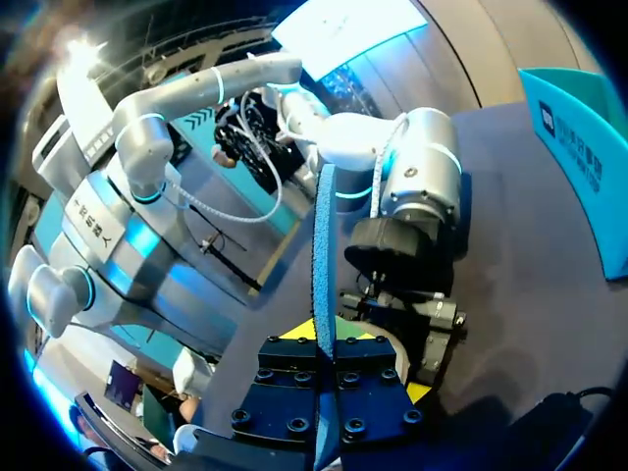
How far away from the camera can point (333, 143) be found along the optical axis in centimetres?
24.7

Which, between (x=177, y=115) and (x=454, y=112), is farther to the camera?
(x=454, y=112)

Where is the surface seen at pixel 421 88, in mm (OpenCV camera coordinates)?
(786, -1279, 1249)

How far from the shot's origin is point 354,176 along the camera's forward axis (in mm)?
270

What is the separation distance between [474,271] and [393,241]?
14.8 cm

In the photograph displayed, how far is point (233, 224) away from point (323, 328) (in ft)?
7.901

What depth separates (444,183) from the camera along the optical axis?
186 mm

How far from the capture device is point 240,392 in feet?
0.915

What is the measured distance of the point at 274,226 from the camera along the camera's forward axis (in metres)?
2.557

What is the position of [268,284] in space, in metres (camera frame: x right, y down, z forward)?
(-0.143, 0.103, 0.477)

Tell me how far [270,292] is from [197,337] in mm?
472

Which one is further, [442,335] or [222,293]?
[222,293]

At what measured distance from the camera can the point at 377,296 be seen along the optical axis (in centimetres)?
19.8

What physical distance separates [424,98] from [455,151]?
1.704 meters

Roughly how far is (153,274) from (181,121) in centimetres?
229.6

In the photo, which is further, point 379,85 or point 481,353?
point 379,85

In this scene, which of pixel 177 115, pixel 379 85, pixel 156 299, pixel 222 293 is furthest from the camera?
pixel 379 85

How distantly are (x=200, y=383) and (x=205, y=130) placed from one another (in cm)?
261.4

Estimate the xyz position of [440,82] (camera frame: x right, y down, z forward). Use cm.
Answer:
(88.5, -124.7, 108.4)

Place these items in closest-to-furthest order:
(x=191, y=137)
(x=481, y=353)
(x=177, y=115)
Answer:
(x=481, y=353) → (x=177, y=115) → (x=191, y=137)

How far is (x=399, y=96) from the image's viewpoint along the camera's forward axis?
1464 millimetres

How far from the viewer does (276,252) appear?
2528 millimetres

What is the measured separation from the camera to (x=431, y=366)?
0.131 m
